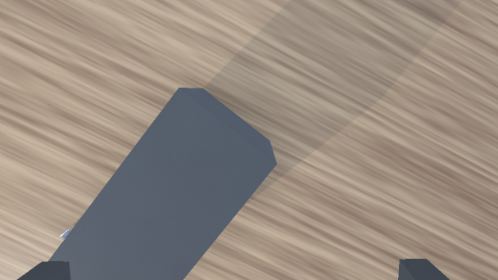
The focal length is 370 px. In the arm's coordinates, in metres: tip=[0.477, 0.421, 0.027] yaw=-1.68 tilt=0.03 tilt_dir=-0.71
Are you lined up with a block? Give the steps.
Block: pixel (165, 206)
Where the gripper would land: (244, 180)
Gap right in the picture ~ -0.033 m
Gap up in the picture ~ 0.006 m (measured parallel to the ground, though from here the point appears below the landing spot)
Picture right, in the arm's axes = (cos(yaw), sin(yaw)) = (cos(-1.68), sin(-1.68)) = (-0.109, -0.994)
Picture up, in the arm's axes = (-sin(yaw), cos(yaw)) = (0.994, -0.109)
Move = gap right * picture right + gap up * picture up = -0.033 * (-0.109, -0.994) + 0.006 * (0.994, -0.109) = (0.010, 0.032) m
New position = tip + move = (0.477, 0.421) + (0.010, 0.032) = (0.487, 0.453) m
Length of the move = sqrt(0.010**2 + 0.032**2) = 0.034 m
Lined up (within 0.02 m)? 0.034 >= 0.02, so no
